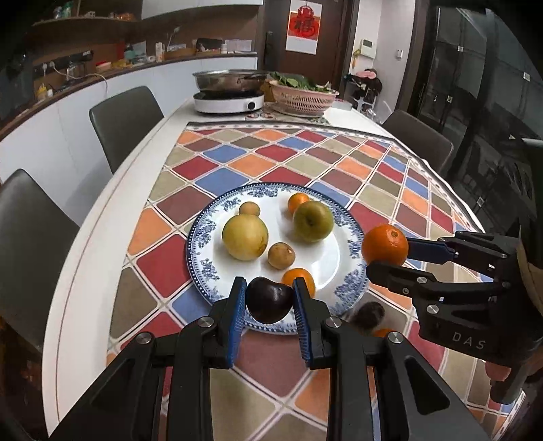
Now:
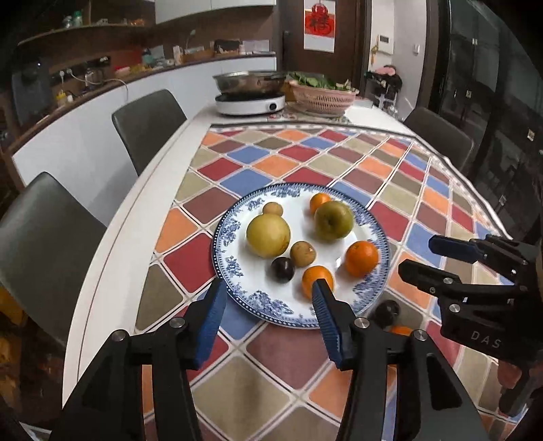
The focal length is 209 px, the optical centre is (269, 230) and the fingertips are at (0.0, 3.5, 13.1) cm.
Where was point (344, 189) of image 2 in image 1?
[323, 190]
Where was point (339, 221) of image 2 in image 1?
[318, 221]
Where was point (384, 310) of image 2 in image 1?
[368, 312]
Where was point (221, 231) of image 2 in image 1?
[196, 232]
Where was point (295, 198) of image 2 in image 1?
[272, 198]
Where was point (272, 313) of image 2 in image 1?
[252, 319]
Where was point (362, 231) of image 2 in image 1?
[342, 232]
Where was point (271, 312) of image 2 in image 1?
[250, 317]
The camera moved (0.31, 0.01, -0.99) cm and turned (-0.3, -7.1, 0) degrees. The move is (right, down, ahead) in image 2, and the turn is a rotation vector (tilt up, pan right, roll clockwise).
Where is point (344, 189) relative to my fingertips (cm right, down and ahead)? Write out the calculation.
In image 1: (323, 190)
Lens distortion: small
Without the rotation = (323, 190) rotated by (0.3, 7.1, 0) degrees = (352, 187)
Disparity in x = 352 - 344 = 8 px, too small to triangulate
Depth ~ 33.1 cm
Right of the camera ~ 12.7 cm
Down from the camera ~ -6.9 cm
Offset = (right, down, depth) - fingertips = (12.7, -6.9, 33.1) - (0.0, 3.5, 13.1) = (12.7, -10.4, 20.0) cm
Between the fingers? no
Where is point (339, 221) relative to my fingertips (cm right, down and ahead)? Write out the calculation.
In image 1: (318, 221)
Lens distortion: small
Without the rotation = (318, 221) rotated by (0.3, 7.1, 0) degrees = (346, 220)
Disparity in x = 346 - 339 = 7 px, too small to triangulate
Depth ~ 22.8 cm
Right of the camera ~ 7.9 cm
Down from the camera ~ -1.1 cm
Offset = (right, down, depth) - fingertips = (7.9, -1.1, 22.8) - (0.0, 3.5, 13.1) = (7.9, -4.6, 9.7) cm
Between the fingers? no
